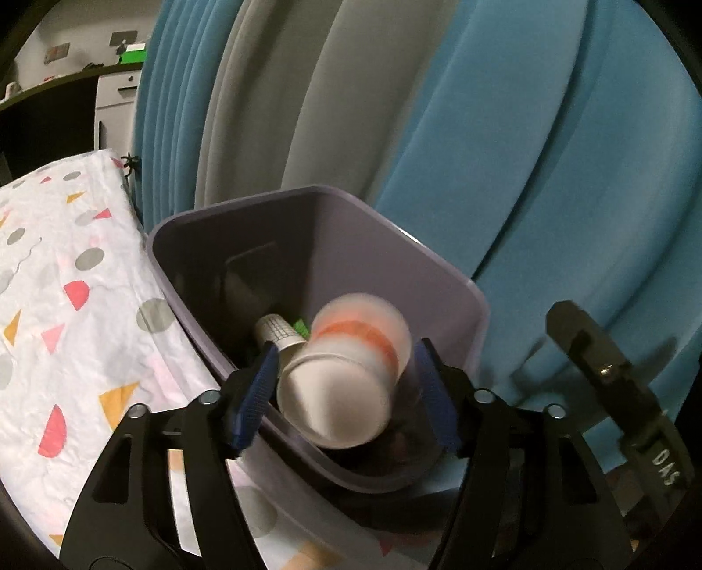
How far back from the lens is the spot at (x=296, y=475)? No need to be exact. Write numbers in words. twelve centimetres
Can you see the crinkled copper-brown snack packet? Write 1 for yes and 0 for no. 0
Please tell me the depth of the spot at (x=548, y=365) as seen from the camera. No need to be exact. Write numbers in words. twenty centimetres
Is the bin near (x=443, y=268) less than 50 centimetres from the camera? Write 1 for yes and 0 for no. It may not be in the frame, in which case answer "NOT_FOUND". 1
